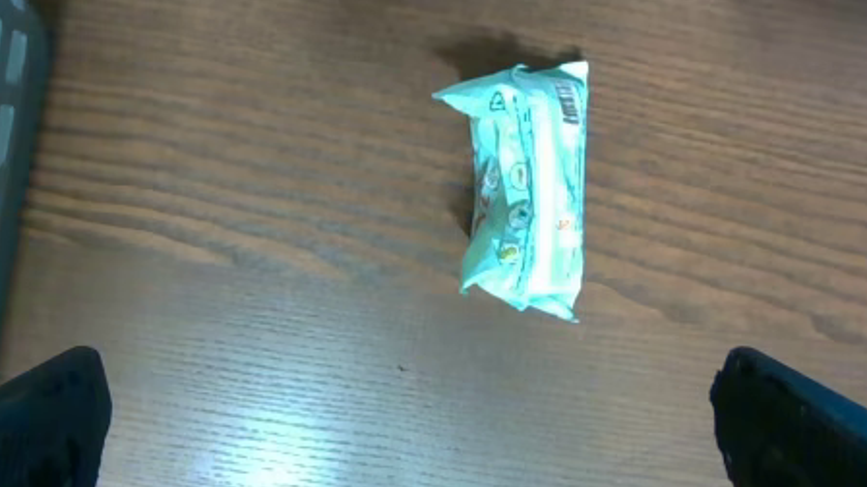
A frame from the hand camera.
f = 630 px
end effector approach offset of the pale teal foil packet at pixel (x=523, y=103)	19.6cm
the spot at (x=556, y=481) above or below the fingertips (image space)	below
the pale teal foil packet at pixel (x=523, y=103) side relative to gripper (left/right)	right
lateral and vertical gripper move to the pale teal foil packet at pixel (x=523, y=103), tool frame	right: 5.4cm and down: 2.8cm
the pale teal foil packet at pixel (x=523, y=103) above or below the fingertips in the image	above
